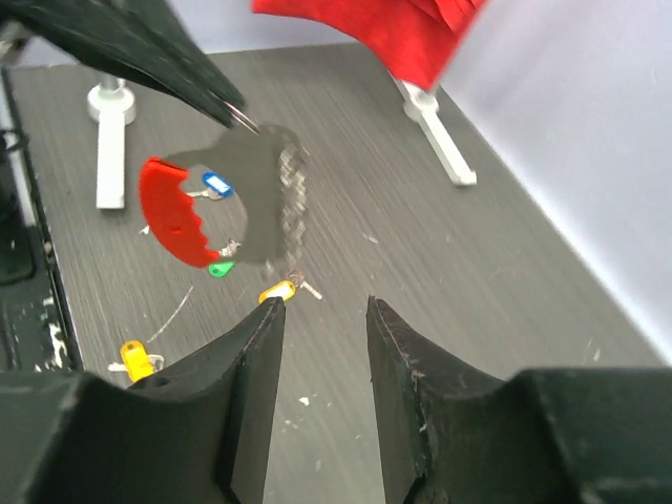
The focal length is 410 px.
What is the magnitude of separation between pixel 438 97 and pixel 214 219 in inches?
20.52

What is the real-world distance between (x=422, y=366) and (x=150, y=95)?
66.5cm

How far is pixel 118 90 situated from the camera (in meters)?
0.55

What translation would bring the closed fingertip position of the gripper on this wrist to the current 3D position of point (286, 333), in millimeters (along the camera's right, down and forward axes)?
(-49, 71, 329)

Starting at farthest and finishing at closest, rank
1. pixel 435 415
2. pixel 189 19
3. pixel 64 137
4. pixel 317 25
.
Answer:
pixel 317 25, pixel 189 19, pixel 64 137, pixel 435 415

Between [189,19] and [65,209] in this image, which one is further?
[189,19]

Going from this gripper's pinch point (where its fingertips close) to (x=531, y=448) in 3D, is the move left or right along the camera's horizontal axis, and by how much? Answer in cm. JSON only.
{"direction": "right", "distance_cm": 2.0}

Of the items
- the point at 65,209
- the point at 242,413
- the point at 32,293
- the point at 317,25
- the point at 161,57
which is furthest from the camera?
the point at 317,25

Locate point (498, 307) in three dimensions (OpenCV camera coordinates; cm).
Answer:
(23.4, 7.0, 57.2)

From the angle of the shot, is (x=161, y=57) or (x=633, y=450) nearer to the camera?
(x=633, y=450)

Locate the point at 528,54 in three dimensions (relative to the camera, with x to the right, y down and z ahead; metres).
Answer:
(0.325, -0.332, 0.669)

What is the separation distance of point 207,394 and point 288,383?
0.40 m

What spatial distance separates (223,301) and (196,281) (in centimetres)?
4.0

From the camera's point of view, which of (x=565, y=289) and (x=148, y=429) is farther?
(x=565, y=289)

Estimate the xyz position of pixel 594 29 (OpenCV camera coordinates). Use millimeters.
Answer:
(375, -322, 579)

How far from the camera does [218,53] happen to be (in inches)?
27.88

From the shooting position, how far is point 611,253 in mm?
644

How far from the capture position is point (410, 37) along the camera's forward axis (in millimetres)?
530

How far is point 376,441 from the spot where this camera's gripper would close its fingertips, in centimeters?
34.7

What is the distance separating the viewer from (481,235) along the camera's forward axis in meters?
0.64

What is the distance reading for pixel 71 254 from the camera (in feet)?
1.52

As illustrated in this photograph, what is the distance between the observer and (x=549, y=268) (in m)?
0.64

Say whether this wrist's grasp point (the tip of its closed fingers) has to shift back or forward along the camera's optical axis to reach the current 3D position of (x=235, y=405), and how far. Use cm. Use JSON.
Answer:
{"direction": "back", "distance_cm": 7.3}

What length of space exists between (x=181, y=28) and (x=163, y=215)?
10.5 cm

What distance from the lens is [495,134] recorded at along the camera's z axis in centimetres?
76.3

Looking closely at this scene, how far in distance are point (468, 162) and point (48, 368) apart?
2.188 ft

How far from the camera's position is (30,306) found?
424 millimetres
